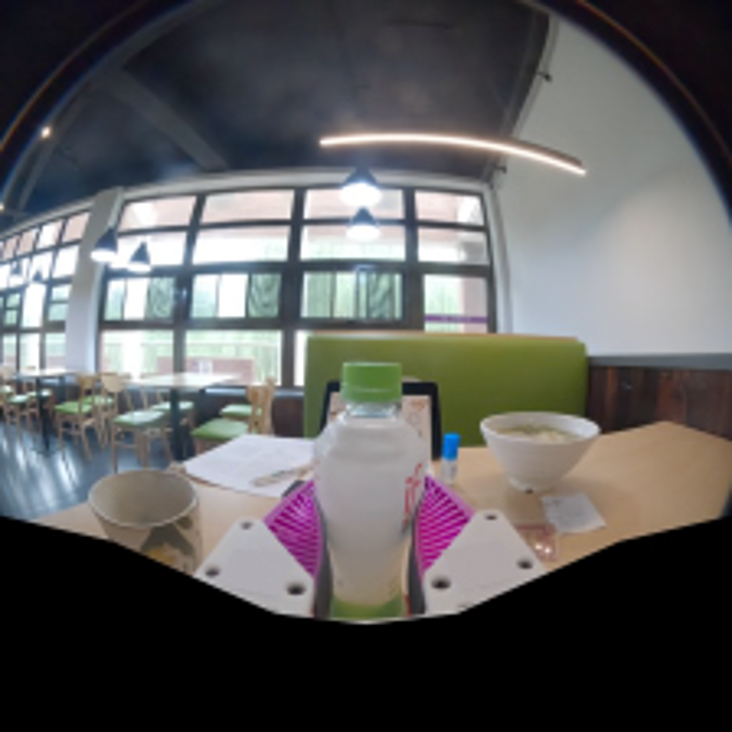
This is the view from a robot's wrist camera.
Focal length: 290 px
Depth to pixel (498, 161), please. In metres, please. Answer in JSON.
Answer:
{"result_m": 2.22}
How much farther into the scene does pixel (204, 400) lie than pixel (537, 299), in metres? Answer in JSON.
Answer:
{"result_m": 0.65}
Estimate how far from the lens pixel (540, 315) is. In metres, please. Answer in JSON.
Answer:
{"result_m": 2.02}
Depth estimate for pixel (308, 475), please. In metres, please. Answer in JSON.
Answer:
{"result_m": 0.45}
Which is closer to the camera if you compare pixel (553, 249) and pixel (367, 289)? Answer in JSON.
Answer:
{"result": "pixel (553, 249)"}
